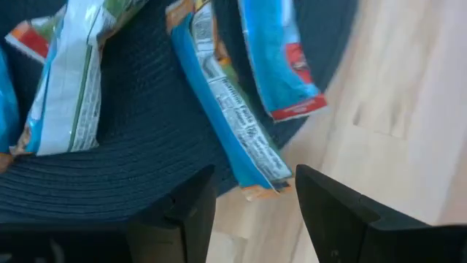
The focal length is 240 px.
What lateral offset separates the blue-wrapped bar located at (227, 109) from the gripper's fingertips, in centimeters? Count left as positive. +1.5
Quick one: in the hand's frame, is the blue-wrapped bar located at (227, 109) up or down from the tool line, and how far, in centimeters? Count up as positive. +2.1
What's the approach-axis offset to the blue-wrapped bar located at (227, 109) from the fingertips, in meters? 0.034
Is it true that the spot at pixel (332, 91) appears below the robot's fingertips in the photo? no
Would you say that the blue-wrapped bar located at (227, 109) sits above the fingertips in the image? yes
